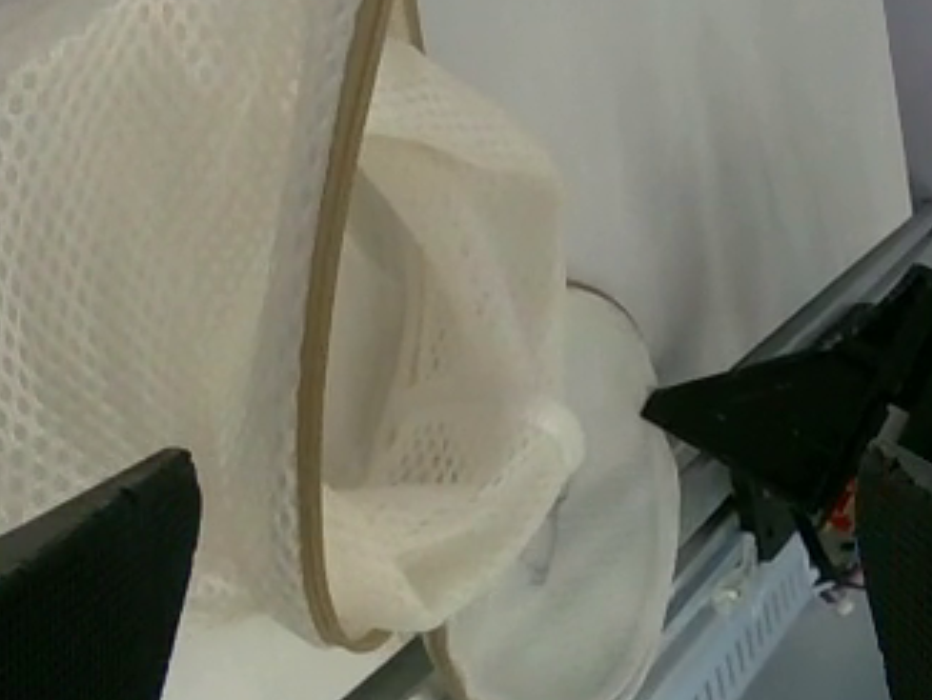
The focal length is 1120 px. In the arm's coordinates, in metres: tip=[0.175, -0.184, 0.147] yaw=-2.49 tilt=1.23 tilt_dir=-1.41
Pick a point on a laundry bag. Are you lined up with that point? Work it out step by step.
Laundry bag: at (178, 198)
Spot straight below the gripper: (51, 459)
Offset right in the image ≈ 0.017 m
Offset up in the image ≈ 0.052 m
Image right, in the arm's axes = (cos(yaw), sin(yaw)) = (cos(-2.49), sin(-2.49)) = (-0.795, -0.606)
Image up, in the arm's axes = (-sin(yaw), cos(yaw)) = (0.606, -0.795)
Move = offset right · image right + offset up · image up = 0.017 · (-0.795, -0.606) + 0.052 · (0.606, -0.795) = (0.018, -0.052) m
New position = tip + move = (0.175, -0.184) + (0.018, -0.052) = (0.193, -0.236) m
Length of the move = √(0.018² + (-0.052)²) = 0.055 m
Lined up (within 0.02 m)? 0.055 ≥ 0.02, so no
